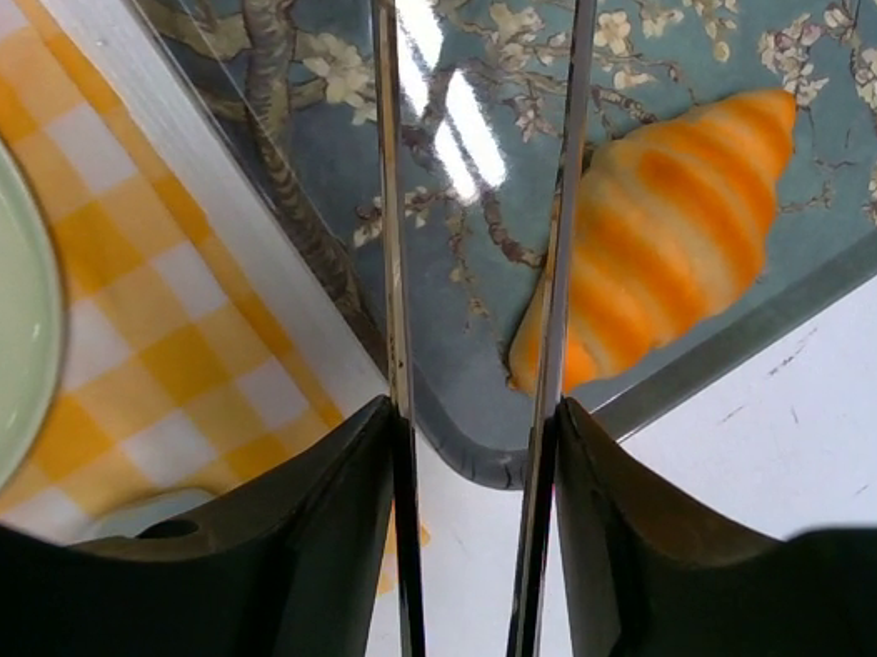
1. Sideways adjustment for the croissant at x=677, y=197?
Probably 6.7 cm right.
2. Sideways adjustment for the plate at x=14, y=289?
Probably 15.5 cm left.
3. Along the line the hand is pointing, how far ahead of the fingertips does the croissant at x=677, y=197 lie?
About 10.0 cm along the axis.
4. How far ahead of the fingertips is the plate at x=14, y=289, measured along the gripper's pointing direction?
I'd say 6.4 cm.
